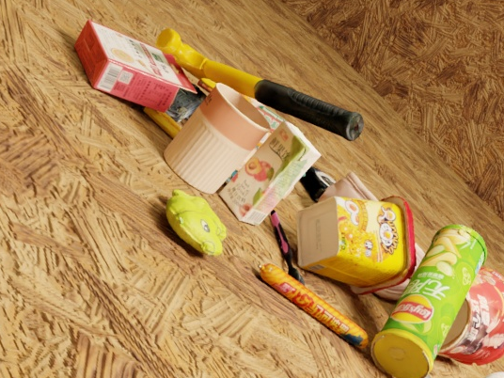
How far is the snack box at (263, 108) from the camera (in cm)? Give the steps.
Endpoints: (198, 79), (280, 124)
Physical size ≈ 13.3 cm
Apparent size = √((280 - 198)² + (124 - 79)²) = 94 px
Focal length ≈ 860 px
Depth = focal length · physical size / apparent size = 860 · 13.3 / 94 = 121.7 cm
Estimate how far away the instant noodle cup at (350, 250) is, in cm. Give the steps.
Endpoints: (297, 244), (415, 244)
Physical size ≈ 14.7 cm
Apparent size = 415 - 297 = 118 px
Depth = focal length · physical size / apparent size = 860 · 14.7 / 118 = 107.1 cm
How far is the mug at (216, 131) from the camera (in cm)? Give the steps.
Endpoints: (249, 100), (186, 182)
Physical size ≈ 12.4 cm
Apparent size = √((249 - 186)² + (182 - 100)²) = 103 px
Depth = focal length · physical size / apparent size = 860 · 12.4 / 103 = 103.5 cm
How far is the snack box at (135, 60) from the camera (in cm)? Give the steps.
Endpoints: (74, 47), (194, 97)
Physical size ≈ 16.4 cm
Apparent size = √((194 - 74)² + (97 - 47)²) = 130 px
Depth = focal length · physical size / apparent size = 860 · 16.4 / 130 = 108.5 cm
